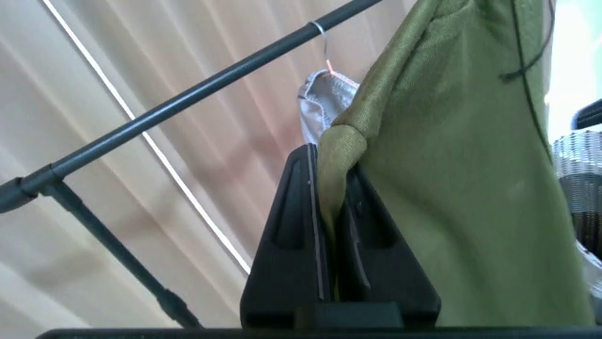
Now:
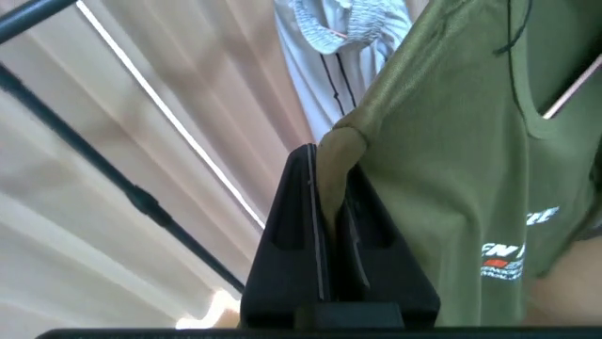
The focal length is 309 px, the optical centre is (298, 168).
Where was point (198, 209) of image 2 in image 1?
[216, 297]
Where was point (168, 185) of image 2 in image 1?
[190, 273]
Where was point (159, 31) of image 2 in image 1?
[197, 136]
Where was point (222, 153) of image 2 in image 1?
[245, 241]
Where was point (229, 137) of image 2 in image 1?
[253, 226]
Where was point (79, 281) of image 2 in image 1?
out of view
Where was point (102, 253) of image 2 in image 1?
out of view
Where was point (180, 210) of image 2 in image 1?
[199, 298]
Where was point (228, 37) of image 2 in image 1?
[257, 138]
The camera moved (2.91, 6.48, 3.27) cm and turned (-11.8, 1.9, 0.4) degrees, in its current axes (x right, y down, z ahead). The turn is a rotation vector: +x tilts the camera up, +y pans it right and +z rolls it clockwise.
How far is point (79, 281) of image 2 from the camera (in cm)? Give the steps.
In image 1: out of view, so can't triangulate
Depth by eye ≈ 82.1 cm
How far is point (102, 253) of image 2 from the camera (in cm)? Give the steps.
In image 1: out of view, so can't triangulate
Depth by eye ≈ 80.5 cm
